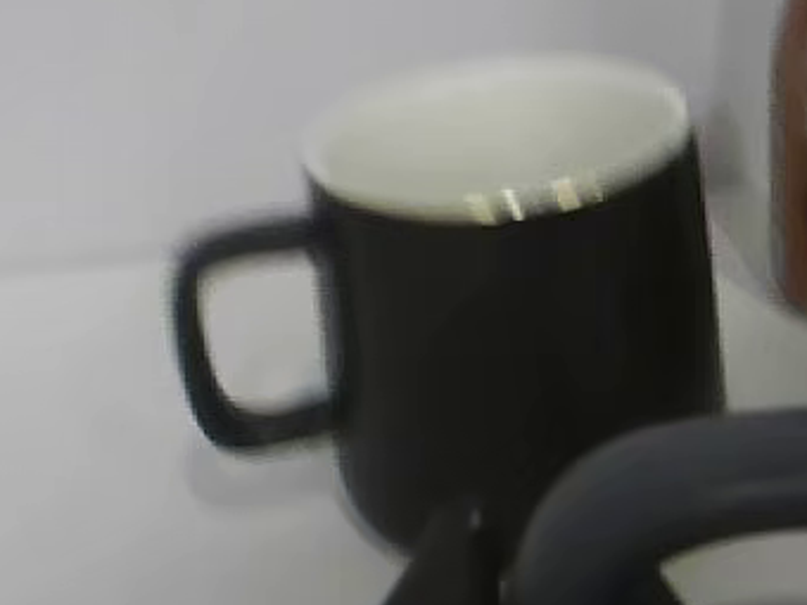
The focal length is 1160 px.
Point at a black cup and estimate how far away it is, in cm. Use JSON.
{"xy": [504, 233], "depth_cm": 20.8}
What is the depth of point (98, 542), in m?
0.27
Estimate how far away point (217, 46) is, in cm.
37.4
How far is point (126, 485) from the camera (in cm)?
28.5
